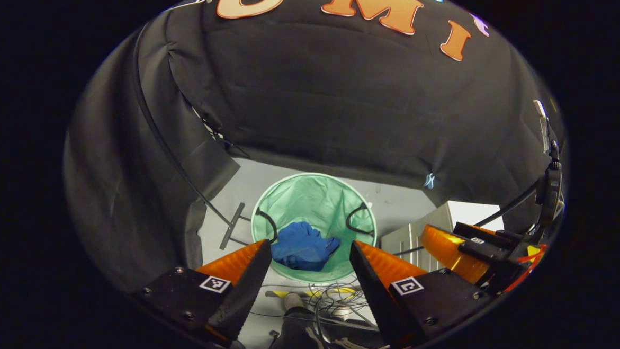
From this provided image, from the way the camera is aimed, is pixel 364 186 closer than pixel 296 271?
No

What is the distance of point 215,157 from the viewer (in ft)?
2.922

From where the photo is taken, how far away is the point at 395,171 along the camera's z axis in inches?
42.42

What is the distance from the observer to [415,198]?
1.108 m

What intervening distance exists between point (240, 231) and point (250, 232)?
0.196 feet

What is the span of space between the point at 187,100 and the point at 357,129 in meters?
0.888

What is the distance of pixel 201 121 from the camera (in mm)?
720

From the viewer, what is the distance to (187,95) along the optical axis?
587mm

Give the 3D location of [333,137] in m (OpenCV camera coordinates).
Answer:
(0.125, -0.220, 0.870)

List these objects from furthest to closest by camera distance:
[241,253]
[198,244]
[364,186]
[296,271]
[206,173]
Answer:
[364,186], [206,173], [198,244], [296,271], [241,253]

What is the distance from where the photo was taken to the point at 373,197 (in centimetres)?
109.1

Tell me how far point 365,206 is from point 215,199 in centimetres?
85.6

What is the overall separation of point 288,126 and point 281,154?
0.801ft

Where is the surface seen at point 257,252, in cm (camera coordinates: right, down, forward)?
(-4.3, 7.2, 11.9)

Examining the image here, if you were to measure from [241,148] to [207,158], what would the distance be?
238 mm

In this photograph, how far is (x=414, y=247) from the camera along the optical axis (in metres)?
0.526

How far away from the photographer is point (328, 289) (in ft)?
2.015

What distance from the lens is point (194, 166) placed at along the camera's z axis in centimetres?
76.6

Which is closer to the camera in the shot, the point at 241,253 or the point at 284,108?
the point at 241,253

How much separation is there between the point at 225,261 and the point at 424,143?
108.3 centimetres

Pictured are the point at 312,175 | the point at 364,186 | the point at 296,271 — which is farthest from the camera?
the point at 364,186

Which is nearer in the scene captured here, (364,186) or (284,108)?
(284,108)

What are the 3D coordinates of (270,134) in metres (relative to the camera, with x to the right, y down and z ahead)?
(-0.219, -0.247, 0.890)
